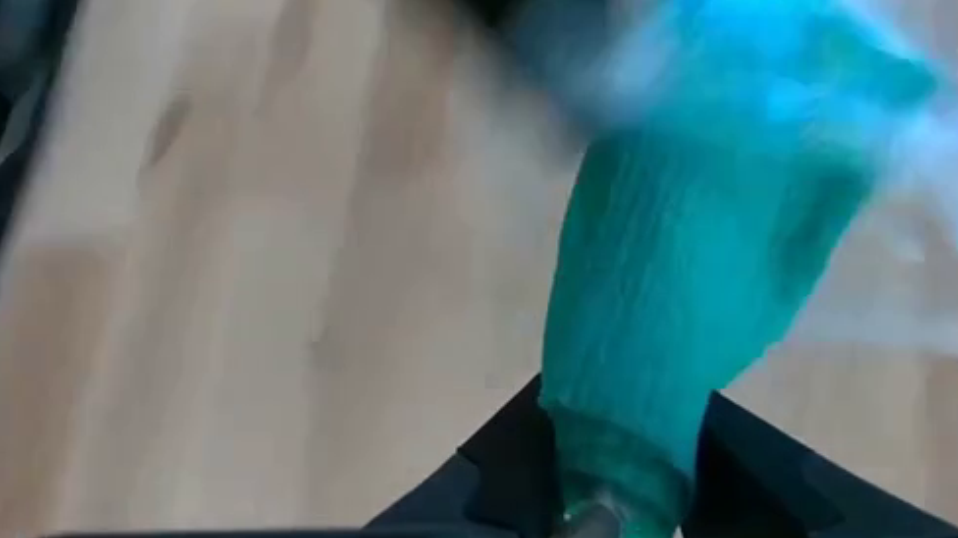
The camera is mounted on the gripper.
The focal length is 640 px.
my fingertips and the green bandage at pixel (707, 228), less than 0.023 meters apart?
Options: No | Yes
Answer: No
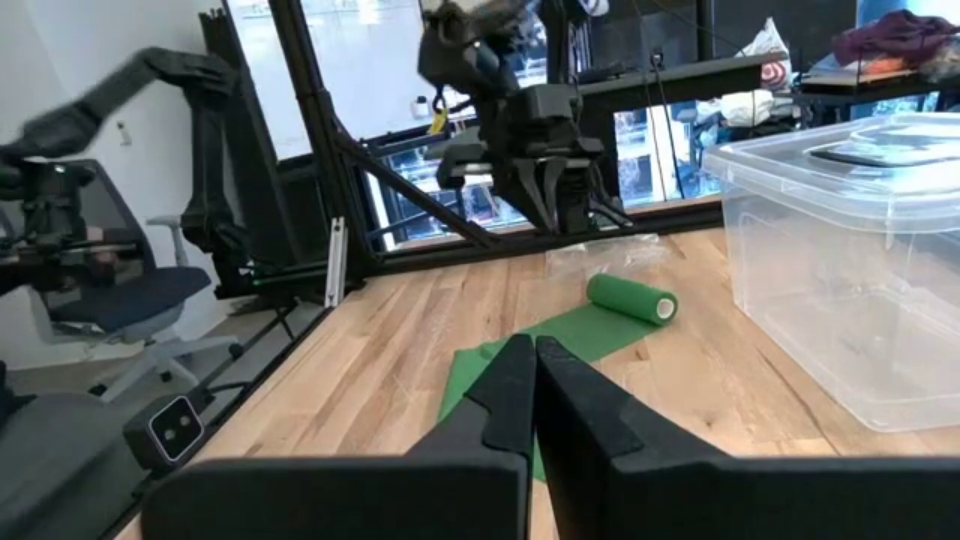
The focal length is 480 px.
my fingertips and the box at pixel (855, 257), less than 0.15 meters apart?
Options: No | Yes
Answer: No
